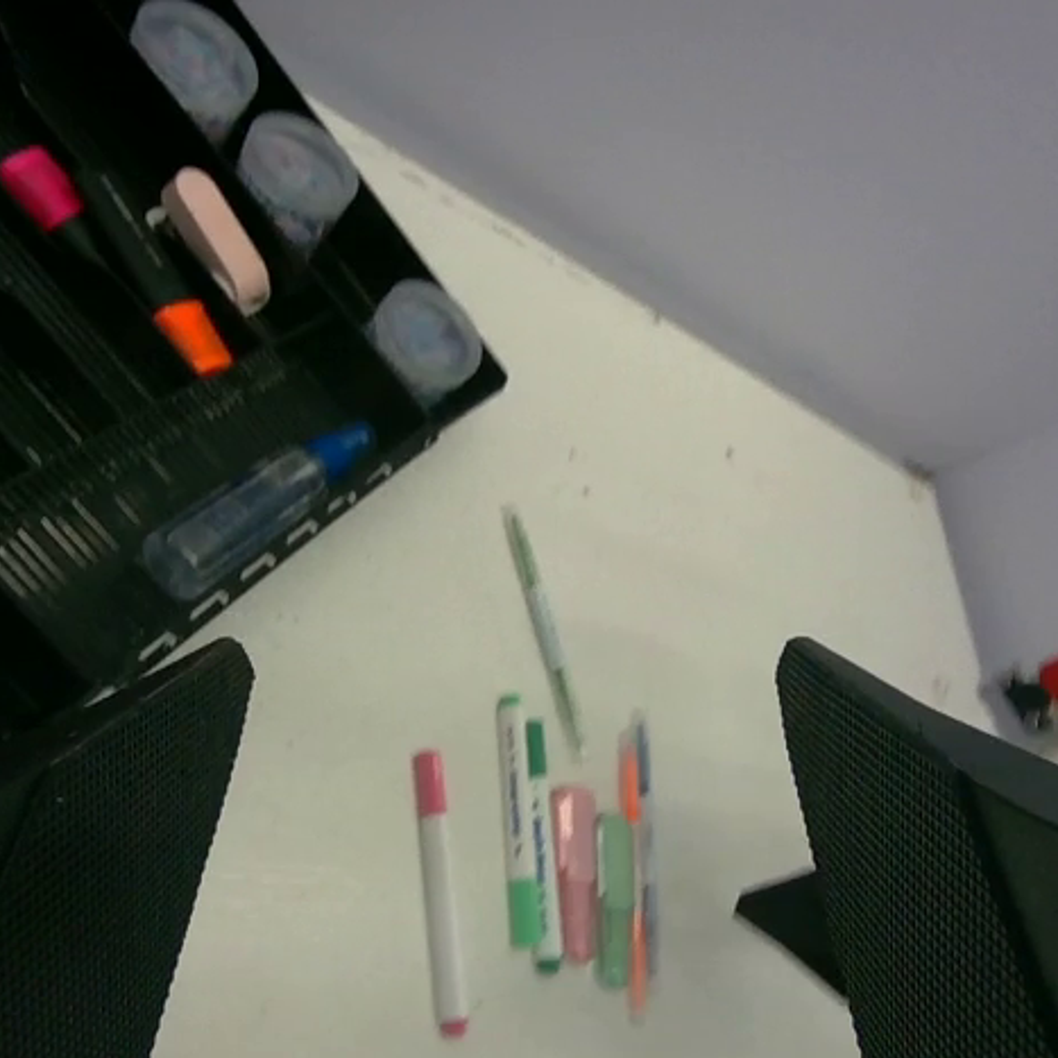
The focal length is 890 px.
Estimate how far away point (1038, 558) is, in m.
0.909
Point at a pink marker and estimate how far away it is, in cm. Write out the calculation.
Pixel: (574, 809)
Endpoints: (574, 787), (574, 961)
Span in the image = 961 - 787 = 174 px
Actual span ~ 8.4 cm
Distance = focal length * actual span / span in the image = 890 * 8.4 / 174 = 43.0 cm
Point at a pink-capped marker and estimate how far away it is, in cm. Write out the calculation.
Pixel: (442, 941)
Endpoints: (425, 750), (454, 1037)
Span in the image = sqrt((454 - 425)**2 + (1037 - 750)**2) = 288 px
Actual span ~ 12.2 cm
Distance = focal length * actual span / span in the image = 890 * 12.2 / 288 = 37.7 cm
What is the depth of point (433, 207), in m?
0.591
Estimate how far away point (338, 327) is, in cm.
43.9
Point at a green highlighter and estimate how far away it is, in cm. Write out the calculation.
Pixel: (615, 832)
Endpoints: (615, 814), (615, 986)
Span in the image = 986 - 814 = 172 px
Actual span ~ 8.4 cm
Distance = focal length * actual span / span in the image = 890 * 8.4 / 172 = 43.5 cm
